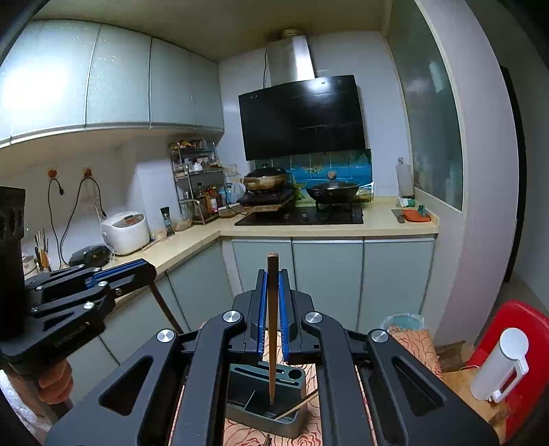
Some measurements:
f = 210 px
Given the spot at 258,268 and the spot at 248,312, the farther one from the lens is the spot at 258,268.
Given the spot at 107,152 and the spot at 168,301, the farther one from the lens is the spot at 107,152.
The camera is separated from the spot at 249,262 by 1224 millimeters.
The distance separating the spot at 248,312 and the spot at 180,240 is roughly 1147 millimeters.
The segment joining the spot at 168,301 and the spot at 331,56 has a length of 1850 millimeters.
